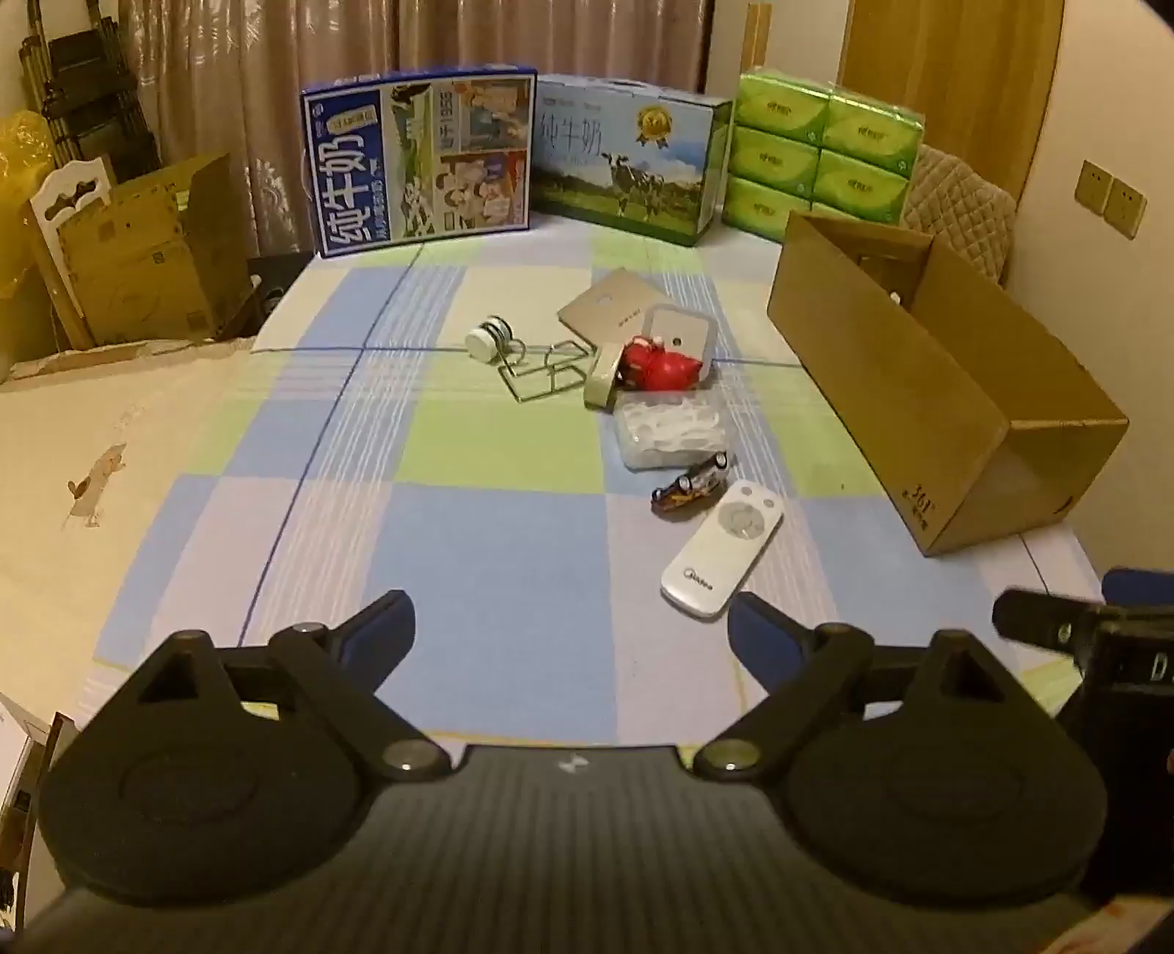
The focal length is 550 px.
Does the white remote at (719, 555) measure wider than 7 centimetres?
No
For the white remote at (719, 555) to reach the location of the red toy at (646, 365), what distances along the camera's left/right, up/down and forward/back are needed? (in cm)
left by 3, up by 13, forward by 10
